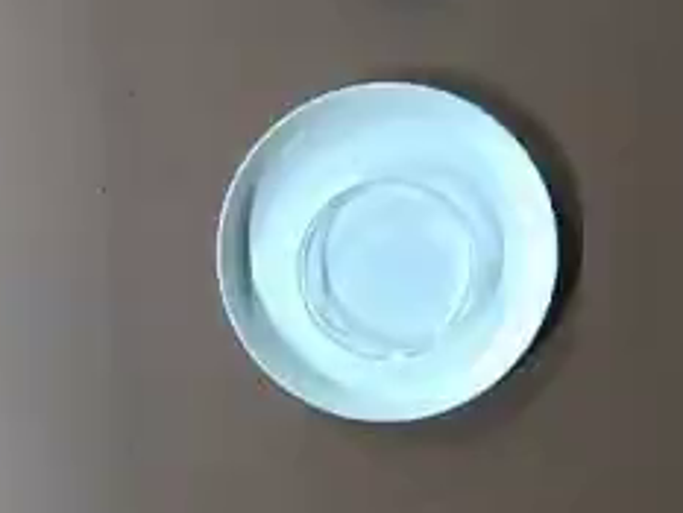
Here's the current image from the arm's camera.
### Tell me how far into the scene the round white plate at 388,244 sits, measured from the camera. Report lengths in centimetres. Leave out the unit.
63.2

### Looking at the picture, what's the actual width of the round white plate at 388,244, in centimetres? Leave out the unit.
18.5

